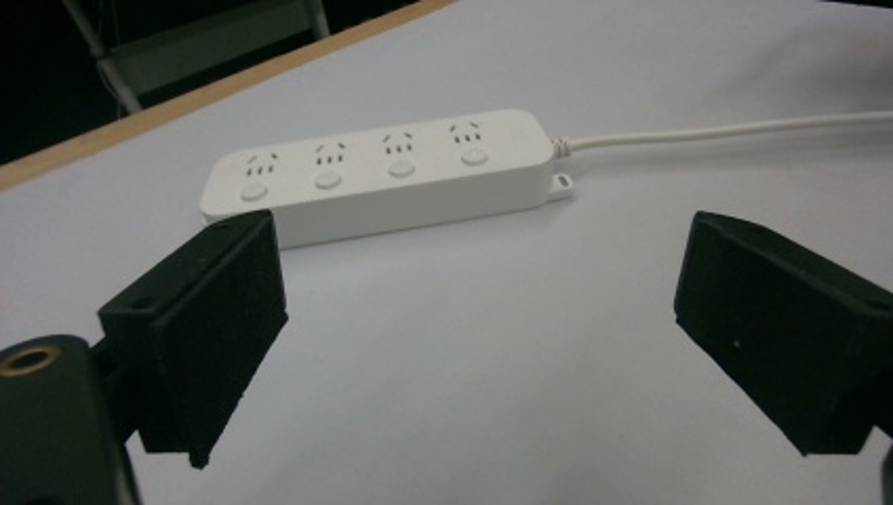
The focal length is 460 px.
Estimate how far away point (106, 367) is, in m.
0.07
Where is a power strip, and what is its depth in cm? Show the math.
Location: (407, 175)
Edge pixels: (201, 208), (552, 154)
Apparent size = √((552 - 201)² + (208 - 154)²) = 355 px
Actual size ≈ 19.9 cm
Distance from the camera = focal length · actual size / apparent size = 460 · 19.9 / 355 = 25.8 cm
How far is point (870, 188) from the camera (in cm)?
25.9
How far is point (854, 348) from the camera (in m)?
0.06
